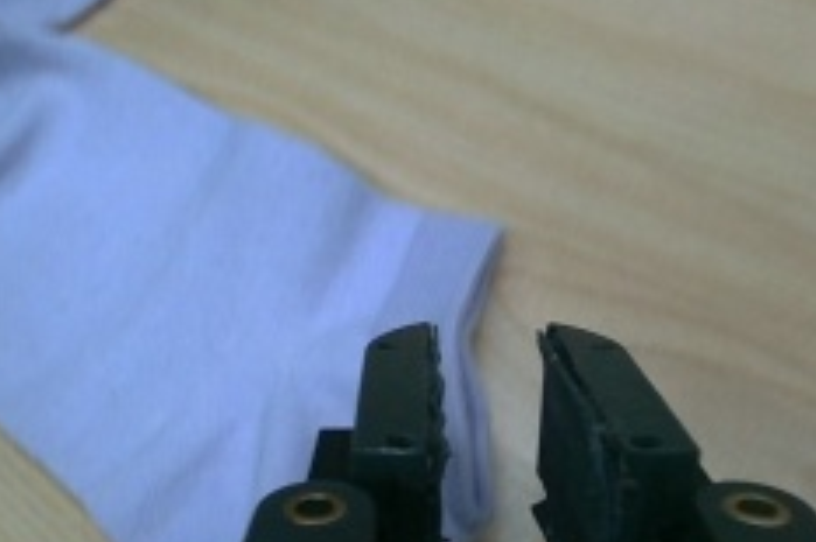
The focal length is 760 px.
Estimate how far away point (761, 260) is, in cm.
14.4
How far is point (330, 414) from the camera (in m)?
0.126
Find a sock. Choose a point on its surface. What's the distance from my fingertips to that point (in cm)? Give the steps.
Where the fingertips would meet: pixel (482, 382), depth ≈ 11.2 cm
Sock: pixel (138, 267), depth ≈ 16.1 cm
Forward = object depth − fingertip depth = 16.1 − 11.2 = 4.9 cm
Right of the fingertips ≈ -6.9 cm
Down from the fingertips ≈ -2.2 cm
Distance = √(forward² + right² + down²) = √(4.9² + (-6.9)² + (-2.2)²) = 8.7 cm
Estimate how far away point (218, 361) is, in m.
0.148
